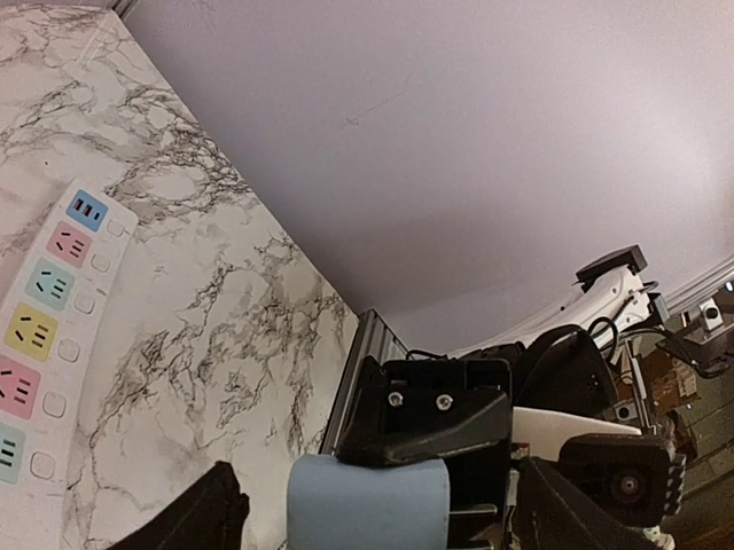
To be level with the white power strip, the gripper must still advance 124 mm.
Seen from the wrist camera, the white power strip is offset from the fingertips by 231 mm to the left.
